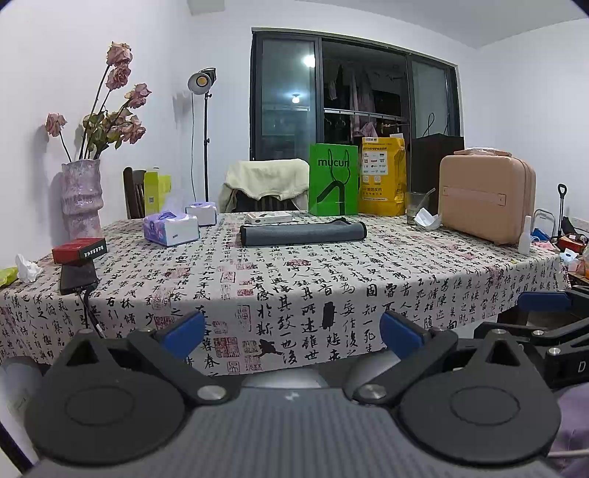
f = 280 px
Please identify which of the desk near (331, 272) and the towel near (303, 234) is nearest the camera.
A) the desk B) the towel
A
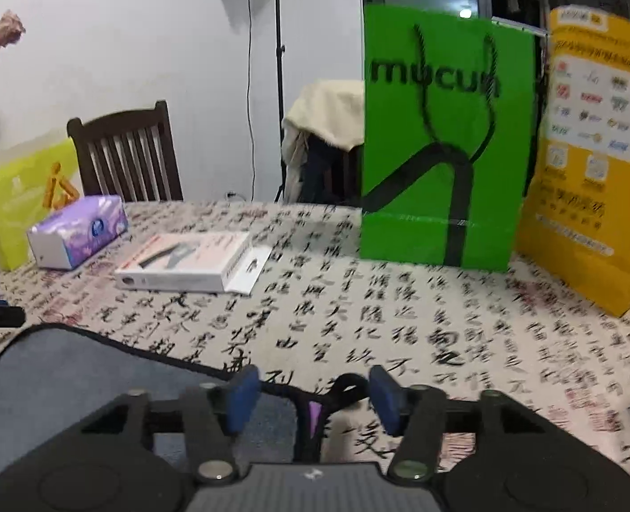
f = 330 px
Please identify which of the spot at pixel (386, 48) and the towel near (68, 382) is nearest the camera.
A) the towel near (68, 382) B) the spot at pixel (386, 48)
A
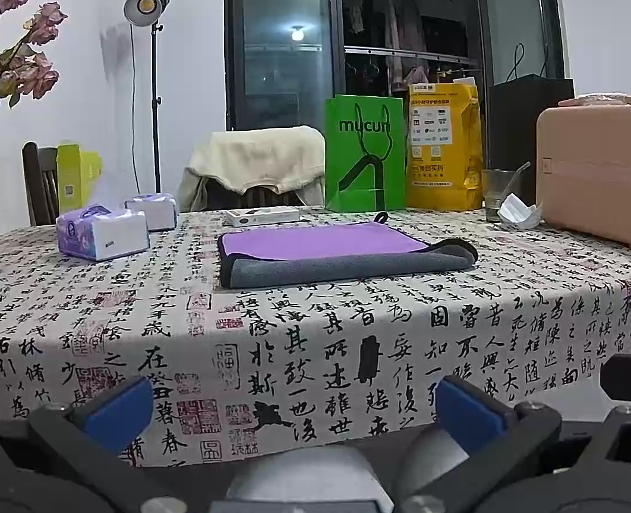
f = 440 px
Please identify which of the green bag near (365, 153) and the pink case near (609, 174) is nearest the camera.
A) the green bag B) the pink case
B
